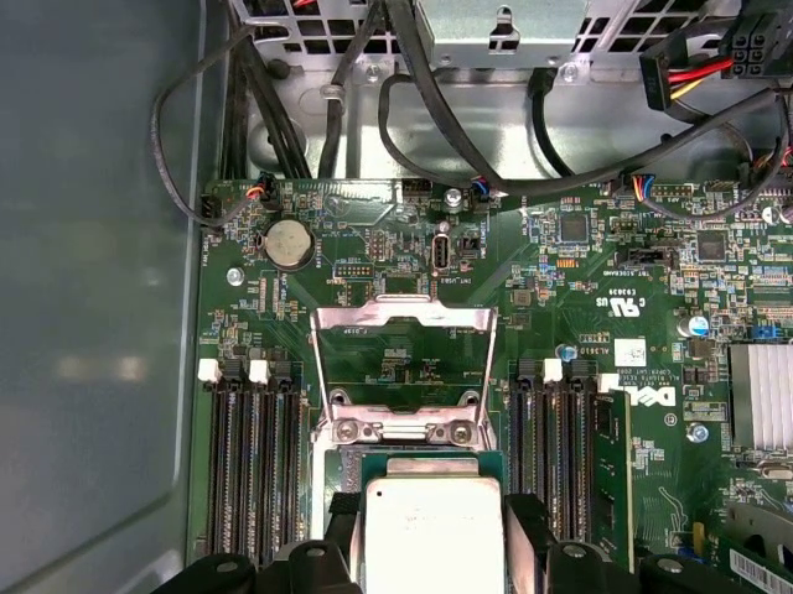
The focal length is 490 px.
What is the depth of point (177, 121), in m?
0.198
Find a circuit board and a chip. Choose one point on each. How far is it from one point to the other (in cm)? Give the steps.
Circuit board: at (604, 284), depth ≈ 20.8 cm
Chip: at (711, 241), depth ≈ 20.7 cm
Gap across the image ≈ 5.0 cm
Depth gap = 20.8 − 20.7 = 0.1 cm
Distance = √(gap across the image² + depth gap²) = √(5.0² + 0.1²) = 5.0 cm
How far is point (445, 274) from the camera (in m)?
0.210
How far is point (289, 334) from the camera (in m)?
0.211
